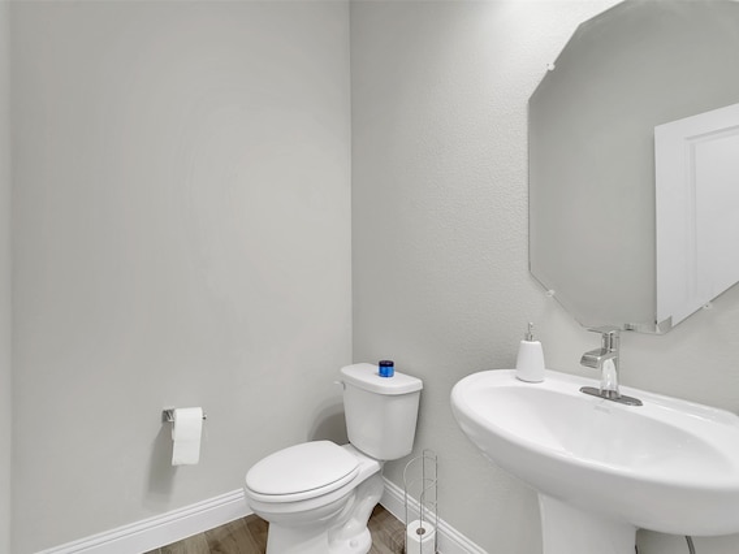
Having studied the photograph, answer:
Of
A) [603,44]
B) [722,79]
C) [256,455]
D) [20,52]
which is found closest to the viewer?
[722,79]

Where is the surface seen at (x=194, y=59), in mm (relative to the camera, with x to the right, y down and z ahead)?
(-765, -951, 1671)

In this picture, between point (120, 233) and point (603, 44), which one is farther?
point (120, 233)

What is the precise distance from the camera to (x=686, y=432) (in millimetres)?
803

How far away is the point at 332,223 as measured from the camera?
6.76ft

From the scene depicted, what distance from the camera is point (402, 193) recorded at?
176cm

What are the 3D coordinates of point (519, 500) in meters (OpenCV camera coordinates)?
(0.49, 0.72, 1.26)

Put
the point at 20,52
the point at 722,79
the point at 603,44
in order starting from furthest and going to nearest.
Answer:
1. the point at 20,52
2. the point at 603,44
3. the point at 722,79

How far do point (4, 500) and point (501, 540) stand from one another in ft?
5.45

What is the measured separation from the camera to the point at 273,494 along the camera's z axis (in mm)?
1279

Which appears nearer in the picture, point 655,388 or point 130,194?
point 655,388

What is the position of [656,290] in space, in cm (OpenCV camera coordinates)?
(73, 3, 99)

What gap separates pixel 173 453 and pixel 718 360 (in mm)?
1771

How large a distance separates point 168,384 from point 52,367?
1.32 feet

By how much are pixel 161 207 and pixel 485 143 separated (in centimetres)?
132

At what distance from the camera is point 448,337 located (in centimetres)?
153

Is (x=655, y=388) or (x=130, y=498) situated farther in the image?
(x=130, y=498)

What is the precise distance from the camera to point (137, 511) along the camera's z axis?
1559 millimetres

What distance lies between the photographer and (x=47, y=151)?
55.1 inches

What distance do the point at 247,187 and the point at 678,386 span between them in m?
1.72

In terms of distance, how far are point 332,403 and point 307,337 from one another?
1.29 ft

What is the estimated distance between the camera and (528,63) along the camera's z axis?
4.08 ft

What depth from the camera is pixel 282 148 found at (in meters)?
1.90
